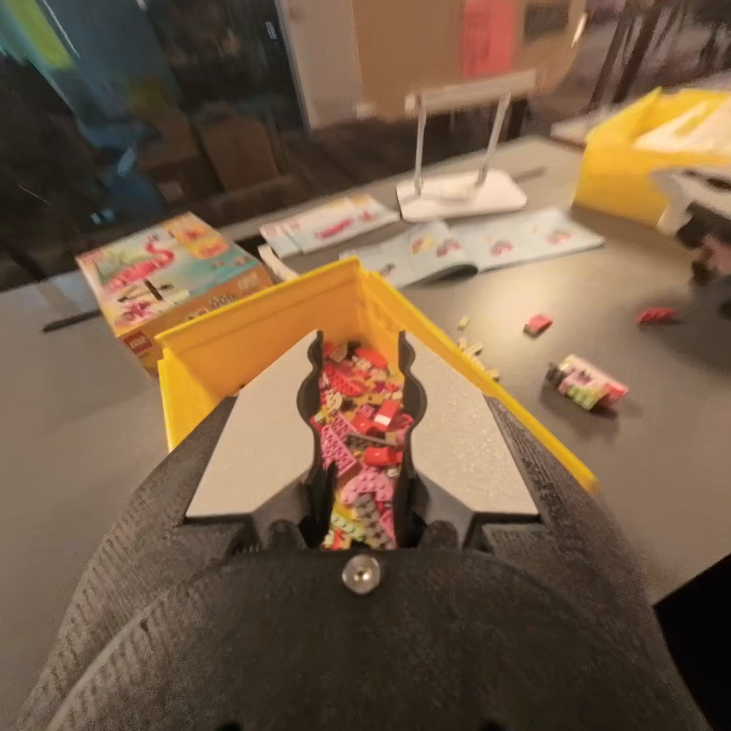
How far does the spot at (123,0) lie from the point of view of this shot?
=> around 267 centimeters
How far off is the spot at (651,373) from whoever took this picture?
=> around 32 centimeters
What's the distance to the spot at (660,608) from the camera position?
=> around 26 centimeters
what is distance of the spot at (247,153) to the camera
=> around 240 centimeters
